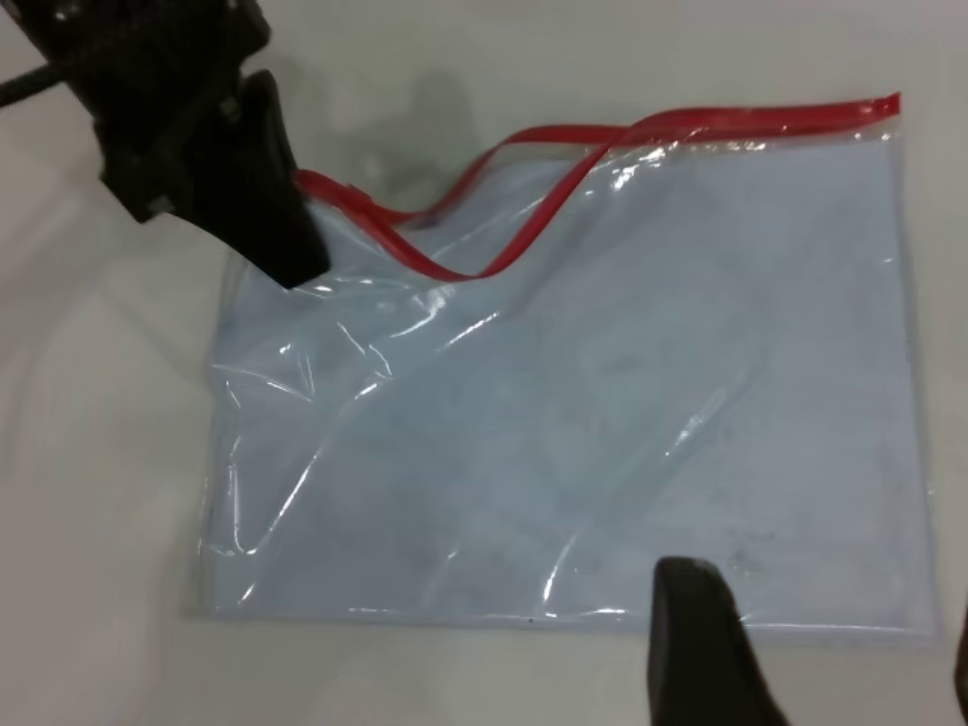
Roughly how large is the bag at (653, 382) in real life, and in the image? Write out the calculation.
Real size ≈ 30.7 cm
Edges: (217, 409), (911, 367)
Apparent size = √((911 − 217)² + (409 − 367)²) = 695 px
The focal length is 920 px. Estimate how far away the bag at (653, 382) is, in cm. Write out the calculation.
Distance = focal length × real size / apparent size = 920 × 30.7 / 695 = 40.6 cm
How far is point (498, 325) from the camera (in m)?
0.420
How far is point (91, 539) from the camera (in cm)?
43.2
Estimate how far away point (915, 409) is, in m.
0.377
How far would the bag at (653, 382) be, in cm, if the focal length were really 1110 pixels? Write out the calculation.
Distance = focal length × real size / apparent size = 1110 × 30.7 / 695 = 49.0 cm
